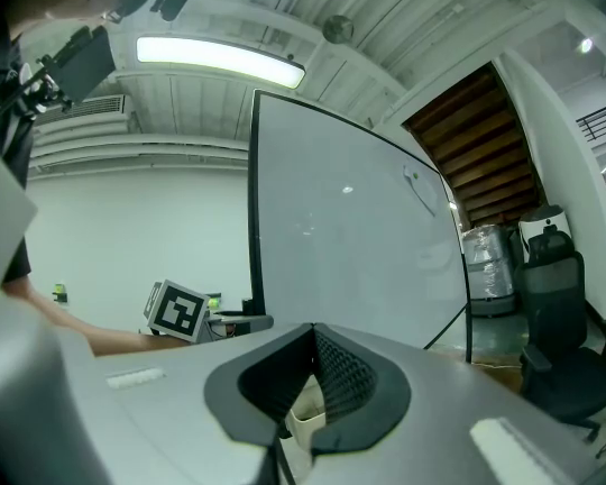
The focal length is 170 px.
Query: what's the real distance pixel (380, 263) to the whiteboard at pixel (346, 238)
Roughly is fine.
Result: Approx. 6 inches.
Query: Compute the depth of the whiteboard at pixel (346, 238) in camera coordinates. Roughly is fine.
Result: Approx. 17 inches.
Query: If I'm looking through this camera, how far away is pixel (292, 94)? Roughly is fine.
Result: Approx. 48 inches.
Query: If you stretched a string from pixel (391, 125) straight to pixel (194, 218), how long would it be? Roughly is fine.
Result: Approx. 96 inches.
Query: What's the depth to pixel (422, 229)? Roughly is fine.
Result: Approx. 24 inches.
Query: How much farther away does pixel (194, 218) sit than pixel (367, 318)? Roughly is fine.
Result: Approx. 54 inches.
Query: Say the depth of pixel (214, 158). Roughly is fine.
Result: Approx. 74 inches.
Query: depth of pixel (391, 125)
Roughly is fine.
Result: Approx. 59 inches.
